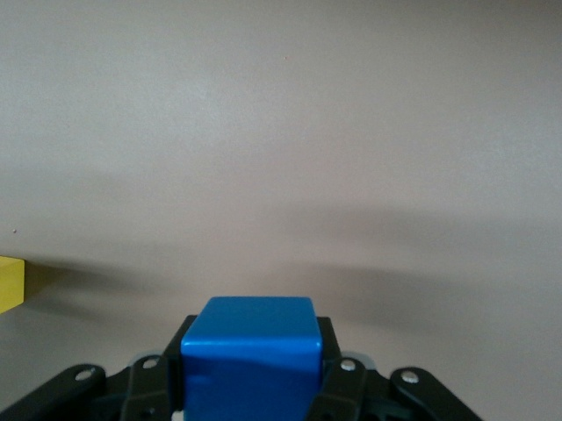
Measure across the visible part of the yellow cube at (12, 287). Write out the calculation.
Physical span ≈ 5.1 cm
Endpoints: (12, 258), (12, 307)
Span in pixels = 307 − 258 = 49 px
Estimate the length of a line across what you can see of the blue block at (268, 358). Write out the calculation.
Physical span ≈ 5.0 cm
Endpoints: (183, 358), (320, 358)
Span in pixels = 320 − 183 = 137 px
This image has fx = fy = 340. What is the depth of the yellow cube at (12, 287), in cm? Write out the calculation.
Distance = focal length × physical span ÷ span in pixels = 340 × 5.1 ÷ 49 = 35.4 cm
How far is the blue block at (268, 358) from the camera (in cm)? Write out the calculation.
Distance = focal length × physical span ÷ span in pixels = 340 × 5.0 ÷ 137 = 12.4 cm
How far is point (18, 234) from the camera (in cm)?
35.4
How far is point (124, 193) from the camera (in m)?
0.34
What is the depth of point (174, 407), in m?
0.12
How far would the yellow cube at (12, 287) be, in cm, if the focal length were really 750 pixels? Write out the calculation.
Distance = focal length × physical span ÷ span in pixels = 750 × 5.1 ÷ 49 = 78.1 cm
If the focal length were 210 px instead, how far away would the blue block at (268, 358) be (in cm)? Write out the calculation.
Distance = focal length × physical span ÷ span in pixels = 210 × 5.0 ÷ 137 = 7.7 cm
